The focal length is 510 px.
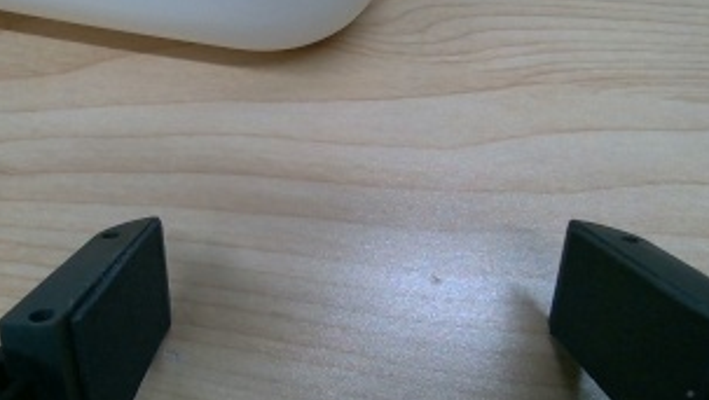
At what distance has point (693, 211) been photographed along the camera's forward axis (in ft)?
0.386

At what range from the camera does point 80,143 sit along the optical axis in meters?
0.118

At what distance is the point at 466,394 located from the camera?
94 mm

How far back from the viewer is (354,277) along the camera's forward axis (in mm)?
104

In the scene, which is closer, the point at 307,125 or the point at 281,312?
the point at 281,312

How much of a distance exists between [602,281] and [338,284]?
0.048 meters

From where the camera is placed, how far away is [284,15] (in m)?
0.119

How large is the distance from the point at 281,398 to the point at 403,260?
0.037 meters

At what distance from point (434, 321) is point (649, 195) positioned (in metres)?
0.059

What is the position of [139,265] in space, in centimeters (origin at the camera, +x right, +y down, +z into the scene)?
(-3.3, 1.0, 7.5)

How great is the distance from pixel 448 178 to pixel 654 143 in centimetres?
5.2

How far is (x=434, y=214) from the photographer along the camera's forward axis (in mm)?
113

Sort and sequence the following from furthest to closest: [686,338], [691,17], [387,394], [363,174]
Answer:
[691,17] → [363,174] → [387,394] → [686,338]

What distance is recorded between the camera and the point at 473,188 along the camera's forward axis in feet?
0.386

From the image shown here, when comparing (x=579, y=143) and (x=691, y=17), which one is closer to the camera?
(x=579, y=143)

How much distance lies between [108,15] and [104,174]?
0.130 ft

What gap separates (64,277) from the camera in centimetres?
6.4

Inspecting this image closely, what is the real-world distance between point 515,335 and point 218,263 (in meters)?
0.061

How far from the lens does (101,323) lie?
0.206ft

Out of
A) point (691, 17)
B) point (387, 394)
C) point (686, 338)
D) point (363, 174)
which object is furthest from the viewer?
point (691, 17)

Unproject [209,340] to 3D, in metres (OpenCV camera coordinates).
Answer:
(-0.028, 0.027, 0.096)

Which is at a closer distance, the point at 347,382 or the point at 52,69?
the point at 347,382

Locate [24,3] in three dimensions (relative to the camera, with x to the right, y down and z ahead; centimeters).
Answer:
(-8.2, -4.9, 12.3)
